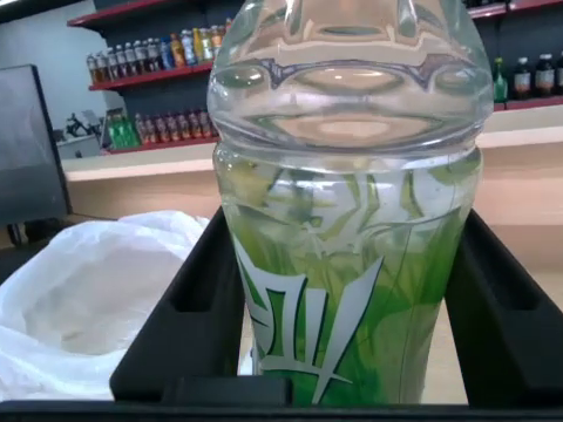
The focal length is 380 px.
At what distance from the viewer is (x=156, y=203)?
854mm

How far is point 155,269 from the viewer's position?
0.627m

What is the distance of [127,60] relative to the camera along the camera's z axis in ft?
7.438

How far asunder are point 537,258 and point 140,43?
2.325 meters

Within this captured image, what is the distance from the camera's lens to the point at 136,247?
598 mm

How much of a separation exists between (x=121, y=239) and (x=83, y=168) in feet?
1.007

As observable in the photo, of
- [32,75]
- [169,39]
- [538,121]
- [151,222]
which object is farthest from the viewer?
[169,39]

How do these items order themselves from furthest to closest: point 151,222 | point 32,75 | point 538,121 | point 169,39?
point 169,39 → point 32,75 → point 151,222 → point 538,121

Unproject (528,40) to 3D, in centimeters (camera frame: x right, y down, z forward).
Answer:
(120.1, -83.4, 173.8)

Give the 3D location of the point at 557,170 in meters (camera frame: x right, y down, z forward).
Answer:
(0.392, -0.058, 0.505)

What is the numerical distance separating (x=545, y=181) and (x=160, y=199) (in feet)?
2.373

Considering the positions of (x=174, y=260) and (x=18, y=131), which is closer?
(x=174, y=260)

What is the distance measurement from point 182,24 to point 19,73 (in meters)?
1.654

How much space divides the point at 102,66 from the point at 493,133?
2.401m

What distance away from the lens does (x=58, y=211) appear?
78.1 centimetres

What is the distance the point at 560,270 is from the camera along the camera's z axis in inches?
17.63

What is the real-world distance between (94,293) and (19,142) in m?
0.385

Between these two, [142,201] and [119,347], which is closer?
[119,347]

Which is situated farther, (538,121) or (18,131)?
(18,131)

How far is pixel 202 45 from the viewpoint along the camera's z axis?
2.148 meters

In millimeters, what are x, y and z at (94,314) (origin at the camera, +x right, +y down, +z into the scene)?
(-270, 151, 574)

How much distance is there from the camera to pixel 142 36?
231.8cm

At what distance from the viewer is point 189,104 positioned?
2411 mm
